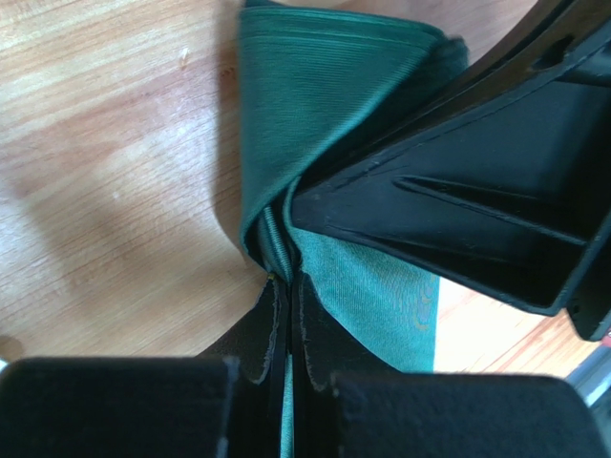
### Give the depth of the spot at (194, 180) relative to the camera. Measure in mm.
129

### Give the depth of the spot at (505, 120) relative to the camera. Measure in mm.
101

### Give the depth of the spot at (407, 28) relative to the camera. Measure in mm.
129

